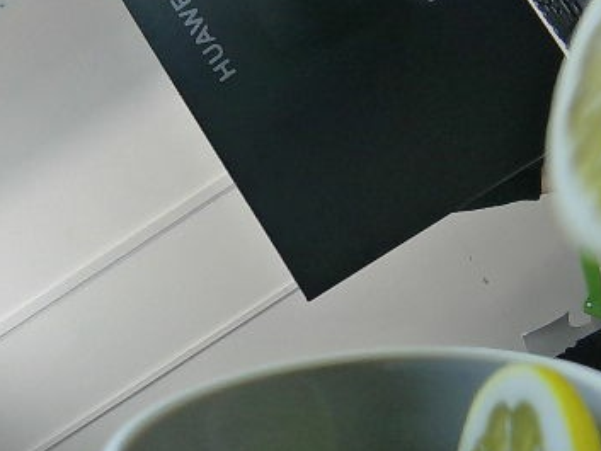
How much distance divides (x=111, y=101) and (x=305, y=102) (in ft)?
6.657

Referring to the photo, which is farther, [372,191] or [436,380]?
[372,191]

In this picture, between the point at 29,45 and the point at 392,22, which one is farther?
the point at 29,45

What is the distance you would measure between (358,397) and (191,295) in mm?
2598

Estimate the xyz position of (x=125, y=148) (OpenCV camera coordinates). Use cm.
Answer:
(-58.3, -25.5, 265.3)

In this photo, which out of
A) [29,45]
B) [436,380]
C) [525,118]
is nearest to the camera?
[436,380]

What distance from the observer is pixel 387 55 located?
726 mm

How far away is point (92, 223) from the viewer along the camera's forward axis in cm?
268.5

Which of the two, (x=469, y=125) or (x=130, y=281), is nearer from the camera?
(x=469, y=125)

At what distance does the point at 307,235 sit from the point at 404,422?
1.838ft

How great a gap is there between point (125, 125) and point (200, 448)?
101.99 inches

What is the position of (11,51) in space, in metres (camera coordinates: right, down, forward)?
(-0.942, -0.566, 2.616)

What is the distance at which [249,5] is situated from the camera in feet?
2.431

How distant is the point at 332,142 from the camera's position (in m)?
0.722

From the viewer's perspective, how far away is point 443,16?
725mm

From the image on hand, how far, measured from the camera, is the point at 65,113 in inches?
103.89

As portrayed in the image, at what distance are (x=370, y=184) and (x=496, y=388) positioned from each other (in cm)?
57.0

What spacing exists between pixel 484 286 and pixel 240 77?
213.2 cm

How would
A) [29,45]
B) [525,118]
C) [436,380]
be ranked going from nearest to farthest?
[436,380]
[525,118]
[29,45]

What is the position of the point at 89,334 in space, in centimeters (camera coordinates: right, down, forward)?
(-72.9, 37.8, 273.7)

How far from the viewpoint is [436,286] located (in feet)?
8.926

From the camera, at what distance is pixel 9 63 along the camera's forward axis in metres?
2.621

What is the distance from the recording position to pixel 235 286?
2.715m
